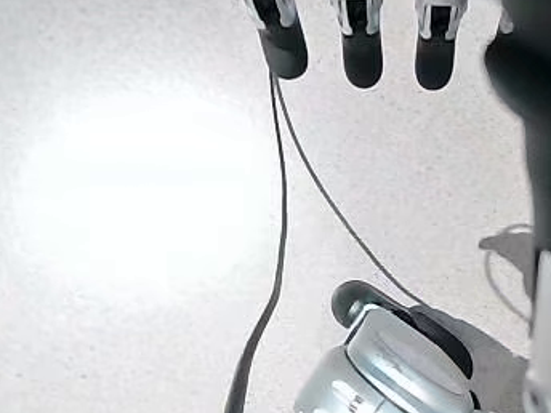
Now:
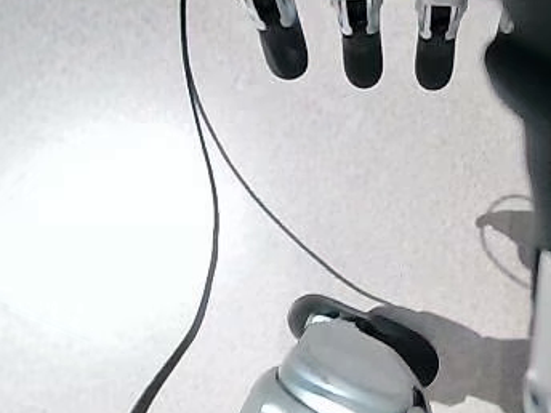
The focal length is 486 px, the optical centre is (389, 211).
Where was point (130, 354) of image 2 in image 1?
[176, 310]
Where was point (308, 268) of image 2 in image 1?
[356, 256]
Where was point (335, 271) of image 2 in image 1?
[382, 264]
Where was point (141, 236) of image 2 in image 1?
[205, 199]
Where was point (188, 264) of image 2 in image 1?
[243, 234]
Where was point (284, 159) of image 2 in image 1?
[349, 147]
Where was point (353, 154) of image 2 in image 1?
[416, 152]
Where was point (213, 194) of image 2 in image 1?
[278, 170]
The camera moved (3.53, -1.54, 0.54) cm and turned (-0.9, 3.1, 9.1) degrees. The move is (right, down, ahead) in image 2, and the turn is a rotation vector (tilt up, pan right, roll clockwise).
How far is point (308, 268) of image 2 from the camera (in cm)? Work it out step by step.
Match in image 1: (356, 256)
Lens distortion: small
Corrected for the turn = (356, 256) rotated by (0.9, -3.1, -9.1) degrees = (337, 255)
Disparity in x = 337 - 308 = 29 px
Pixels from centre = 337 - 389 = -52 px
Depth = (focal length * move right - pixels from centre * move ahead) / disparity = (486 * 3.53 - (-52) * 0.54) / 29 = (1715.58 - (-28.08)) / 29 = 1743.66 / 29 = 60.1 cm
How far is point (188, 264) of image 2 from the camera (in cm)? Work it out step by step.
Match in image 1: (243, 234)
Lens distortion: small
Corrected for the turn = (243, 234) rotated by (0.9, -3.1, -9.1) degrees = (219, 252)
Disparity in x = 219 - 188 = 31 px
Pixels from centre = 219 - 389 = -170 px
Depth = (focal length * move right - pixels from centre * move ahead) / disparity = (486 * 3.53 - (-170) * 0.54) / 31 = (1715.58 - (-91.8)) / 31 = 1807.38 / 31 = 58.3 cm
